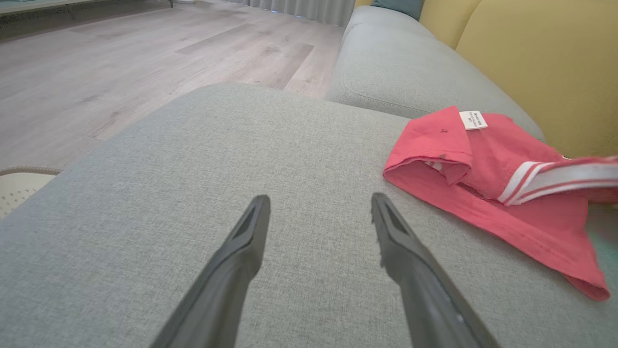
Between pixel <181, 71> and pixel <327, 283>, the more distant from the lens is pixel <181, 71>.
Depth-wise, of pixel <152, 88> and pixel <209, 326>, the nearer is pixel <209, 326>.
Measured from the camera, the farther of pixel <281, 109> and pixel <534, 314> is pixel <281, 109>.
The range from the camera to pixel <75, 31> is 63 inches.
